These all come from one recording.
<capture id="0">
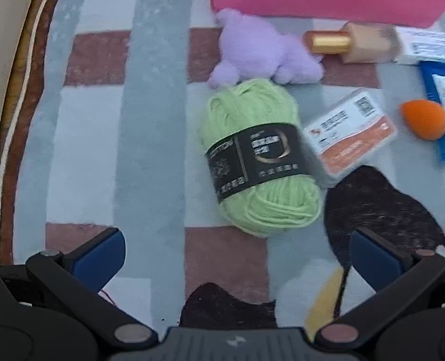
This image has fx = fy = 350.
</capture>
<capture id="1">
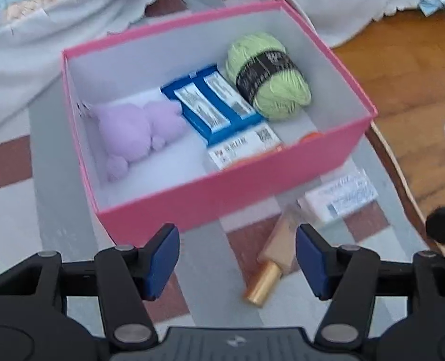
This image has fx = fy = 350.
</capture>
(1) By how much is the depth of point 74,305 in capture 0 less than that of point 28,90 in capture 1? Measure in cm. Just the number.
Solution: 32.8
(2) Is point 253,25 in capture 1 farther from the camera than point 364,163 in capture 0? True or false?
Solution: True.
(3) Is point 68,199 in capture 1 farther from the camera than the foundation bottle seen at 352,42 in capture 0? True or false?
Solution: True.
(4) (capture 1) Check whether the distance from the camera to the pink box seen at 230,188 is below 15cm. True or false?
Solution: False.
